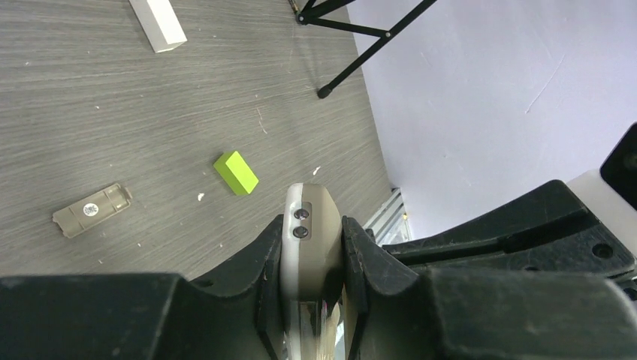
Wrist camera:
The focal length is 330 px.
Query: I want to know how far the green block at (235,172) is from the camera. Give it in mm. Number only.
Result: 380
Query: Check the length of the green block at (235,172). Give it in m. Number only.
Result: 0.054
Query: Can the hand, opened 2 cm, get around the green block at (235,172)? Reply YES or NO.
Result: NO.
